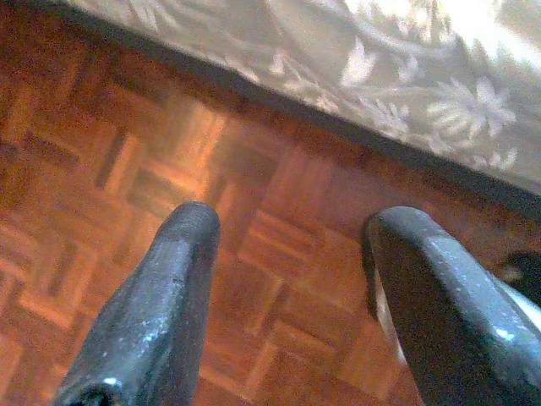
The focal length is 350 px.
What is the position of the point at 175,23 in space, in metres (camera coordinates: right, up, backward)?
(-0.123, 0.233, -0.440)

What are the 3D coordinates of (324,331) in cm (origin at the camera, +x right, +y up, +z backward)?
(10.6, -25.3, -67.0)

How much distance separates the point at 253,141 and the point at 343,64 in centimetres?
32.1

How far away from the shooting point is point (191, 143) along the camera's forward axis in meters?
0.672

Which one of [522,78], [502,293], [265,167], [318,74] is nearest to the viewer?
[502,293]

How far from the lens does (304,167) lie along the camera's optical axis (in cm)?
66.2

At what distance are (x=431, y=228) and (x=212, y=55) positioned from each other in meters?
0.474

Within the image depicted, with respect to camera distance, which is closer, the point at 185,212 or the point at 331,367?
the point at 185,212

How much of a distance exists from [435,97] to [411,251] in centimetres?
33.2

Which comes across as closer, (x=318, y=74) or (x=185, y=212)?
(x=185, y=212)

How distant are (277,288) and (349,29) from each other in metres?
0.488

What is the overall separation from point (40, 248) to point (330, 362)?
65.3 cm

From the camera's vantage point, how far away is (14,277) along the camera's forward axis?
0.741 metres

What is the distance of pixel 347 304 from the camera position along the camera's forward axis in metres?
0.668

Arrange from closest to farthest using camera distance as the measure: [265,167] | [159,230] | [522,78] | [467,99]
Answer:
[159,230] → [522,78] → [467,99] → [265,167]

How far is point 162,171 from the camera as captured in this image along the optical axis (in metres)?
0.678

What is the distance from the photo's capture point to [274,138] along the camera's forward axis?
0.662 m

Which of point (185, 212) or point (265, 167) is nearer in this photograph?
point (185, 212)

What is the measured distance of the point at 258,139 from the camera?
0.663 m

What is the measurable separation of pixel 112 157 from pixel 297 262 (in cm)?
42.8

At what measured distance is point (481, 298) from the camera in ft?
0.196

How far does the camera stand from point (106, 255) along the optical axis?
704 millimetres

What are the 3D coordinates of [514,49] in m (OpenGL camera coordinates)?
(0.196, 0.123, -0.270)
